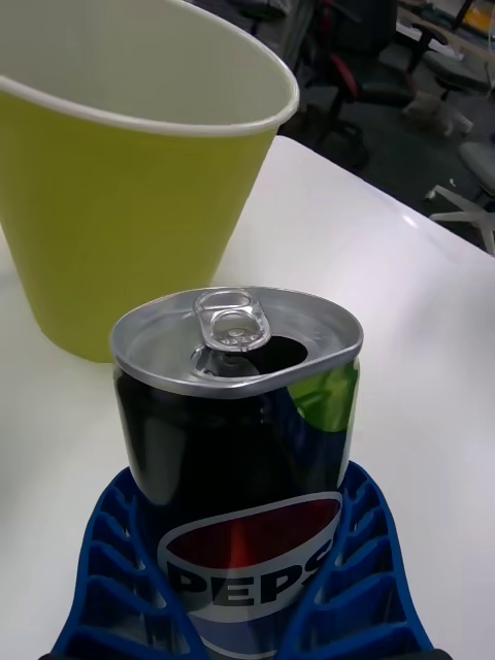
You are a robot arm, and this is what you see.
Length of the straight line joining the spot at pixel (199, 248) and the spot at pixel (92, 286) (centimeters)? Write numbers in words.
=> eight centimetres
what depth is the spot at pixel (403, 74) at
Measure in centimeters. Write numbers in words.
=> two hundred forty-five centimetres
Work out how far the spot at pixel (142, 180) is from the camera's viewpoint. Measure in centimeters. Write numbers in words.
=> twenty centimetres
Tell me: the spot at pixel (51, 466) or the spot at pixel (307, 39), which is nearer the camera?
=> the spot at pixel (51, 466)
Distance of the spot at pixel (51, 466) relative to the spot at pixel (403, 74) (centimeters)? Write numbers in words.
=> two hundred ninety-four centimetres
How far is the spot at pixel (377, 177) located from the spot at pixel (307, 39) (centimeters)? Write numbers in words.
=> ninety-three centimetres
